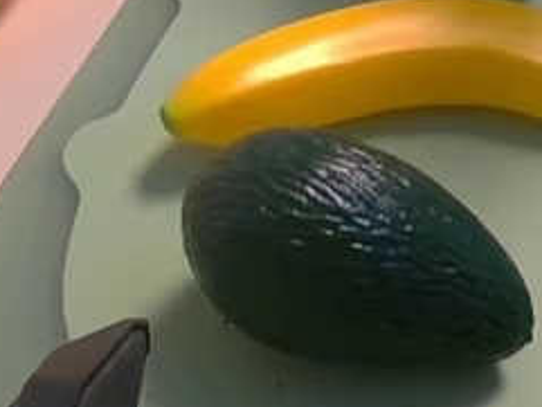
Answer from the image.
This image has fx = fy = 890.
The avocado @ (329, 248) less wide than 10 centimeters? Yes
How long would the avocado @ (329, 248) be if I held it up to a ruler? 8.3 centimeters
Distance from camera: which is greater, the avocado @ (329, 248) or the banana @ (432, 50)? The banana
